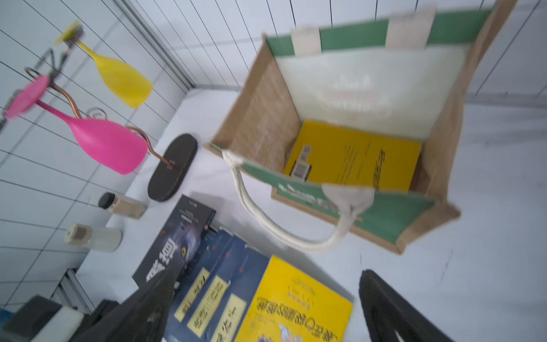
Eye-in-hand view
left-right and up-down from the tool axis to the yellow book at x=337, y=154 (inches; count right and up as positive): [5.2, -1.9]
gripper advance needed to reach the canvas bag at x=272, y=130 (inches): 10.7
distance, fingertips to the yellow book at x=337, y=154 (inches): 12.3
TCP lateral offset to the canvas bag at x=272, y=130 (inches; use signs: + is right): 0.3
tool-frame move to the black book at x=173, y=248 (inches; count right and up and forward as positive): [-8.2, -9.8, 9.7]
